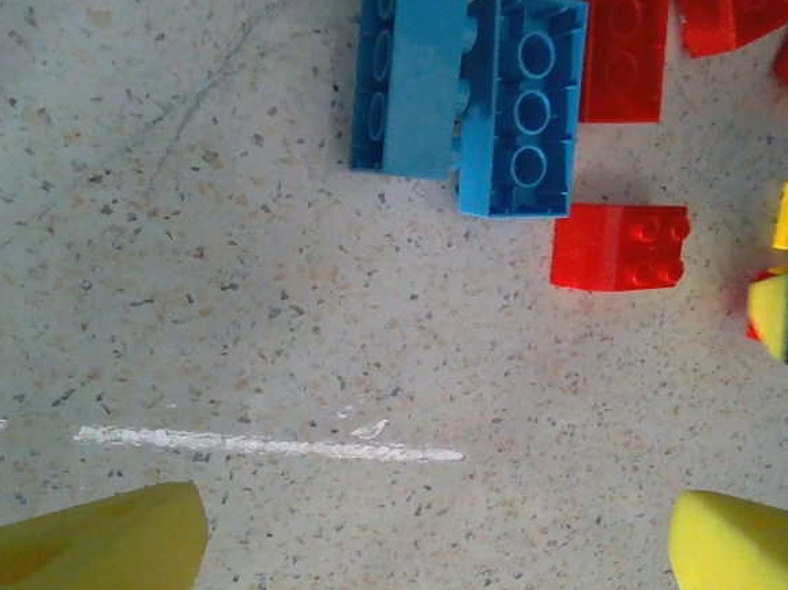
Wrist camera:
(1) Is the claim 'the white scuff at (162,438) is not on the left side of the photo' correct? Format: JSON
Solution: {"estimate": "no"}
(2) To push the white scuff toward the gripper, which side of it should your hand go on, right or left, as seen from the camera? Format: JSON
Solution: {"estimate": "left"}
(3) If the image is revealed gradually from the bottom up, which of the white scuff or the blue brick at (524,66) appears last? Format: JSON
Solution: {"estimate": "the blue brick"}
